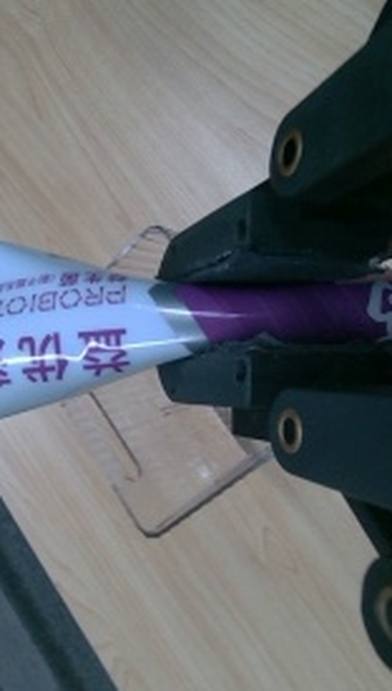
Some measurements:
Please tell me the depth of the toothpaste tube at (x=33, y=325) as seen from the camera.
Looking through the camera, the toothpaste tube at (x=33, y=325) is about 9.6 cm away.
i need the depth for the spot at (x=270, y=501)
From where the picture was taken, the spot at (x=270, y=501) is about 33.2 cm away.
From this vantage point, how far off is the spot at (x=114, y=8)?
The estimated depth of the spot at (x=114, y=8) from the camera is 36.6 cm.
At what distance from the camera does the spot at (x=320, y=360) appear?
The spot at (x=320, y=360) appears at a camera distance of 8.0 cm.
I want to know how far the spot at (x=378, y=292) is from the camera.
The picture puts the spot at (x=378, y=292) at a depth of 9.1 cm.
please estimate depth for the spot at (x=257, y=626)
Along the camera's viewing axis, the spot at (x=257, y=626) is 34.0 cm out.
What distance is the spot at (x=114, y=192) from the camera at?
The spot at (x=114, y=192) appears at a camera distance of 37.4 cm.
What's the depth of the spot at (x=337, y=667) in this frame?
Seen from the camera, the spot at (x=337, y=667) lies at a depth of 31.7 cm.
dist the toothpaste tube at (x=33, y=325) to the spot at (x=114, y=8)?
The 3D distance between the toothpaste tube at (x=33, y=325) and the spot at (x=114, y=8) comes to 34.6 cm.
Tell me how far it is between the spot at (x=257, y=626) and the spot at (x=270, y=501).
The segment joining the spot at (x=257, y=626) and the spot at (x=270, y=501) has a length of 8.5 cm.
